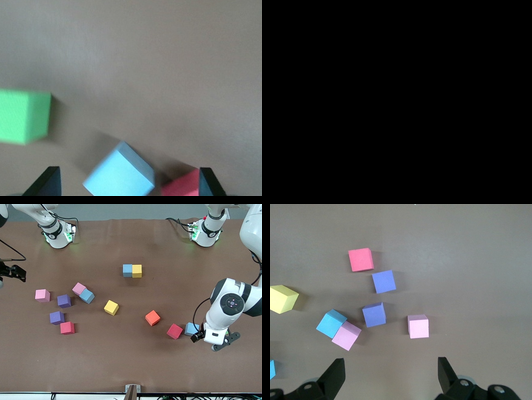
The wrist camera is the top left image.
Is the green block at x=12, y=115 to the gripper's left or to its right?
Relative to my fingers, the green block at x=12, y=115 is on my left.

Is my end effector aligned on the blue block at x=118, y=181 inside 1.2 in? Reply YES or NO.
NO

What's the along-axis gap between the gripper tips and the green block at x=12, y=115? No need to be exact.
The forward offset of the green block at x=12, y=115 from the gripper's fingertips along the gripper's pointing direction is 12 cm.

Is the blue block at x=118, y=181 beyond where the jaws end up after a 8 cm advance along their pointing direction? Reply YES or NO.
YES

